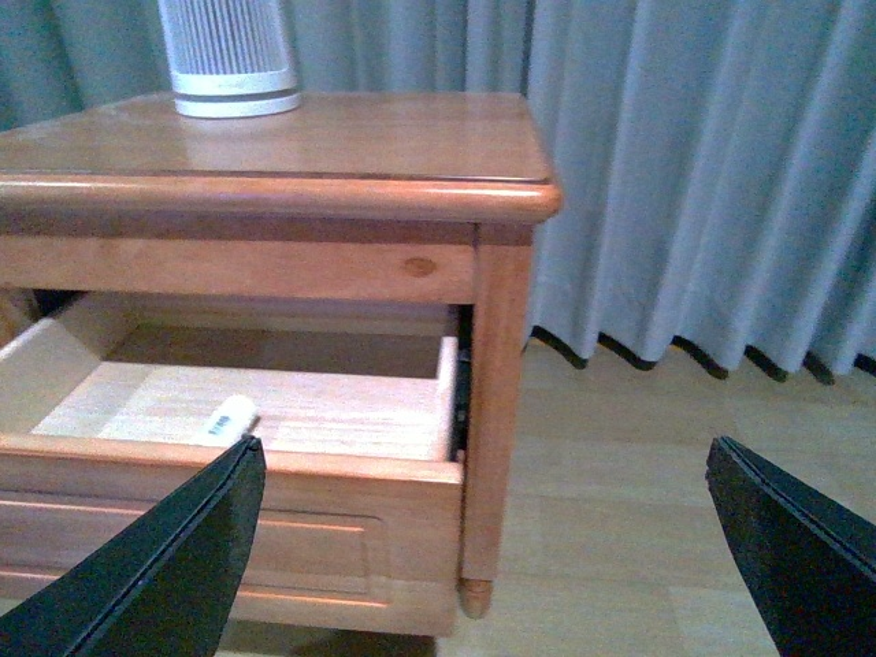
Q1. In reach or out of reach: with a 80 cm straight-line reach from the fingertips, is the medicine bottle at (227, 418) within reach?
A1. yes

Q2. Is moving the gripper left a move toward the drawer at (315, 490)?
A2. yes

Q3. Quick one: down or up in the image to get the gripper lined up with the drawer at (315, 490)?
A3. down

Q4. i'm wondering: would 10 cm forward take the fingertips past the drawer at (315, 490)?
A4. no

